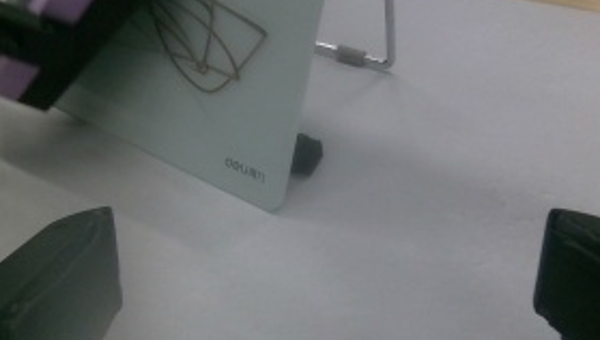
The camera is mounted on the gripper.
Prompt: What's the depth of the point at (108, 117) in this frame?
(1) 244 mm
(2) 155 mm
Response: 1

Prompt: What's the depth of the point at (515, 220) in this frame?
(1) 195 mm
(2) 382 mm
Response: 1

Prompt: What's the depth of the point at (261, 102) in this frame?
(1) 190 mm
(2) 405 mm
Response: 1

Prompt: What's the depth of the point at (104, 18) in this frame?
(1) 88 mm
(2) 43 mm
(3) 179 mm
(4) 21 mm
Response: 3

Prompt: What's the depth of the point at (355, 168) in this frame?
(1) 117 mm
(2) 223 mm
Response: 2

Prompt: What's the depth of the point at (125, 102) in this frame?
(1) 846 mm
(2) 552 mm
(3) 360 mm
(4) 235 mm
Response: 4

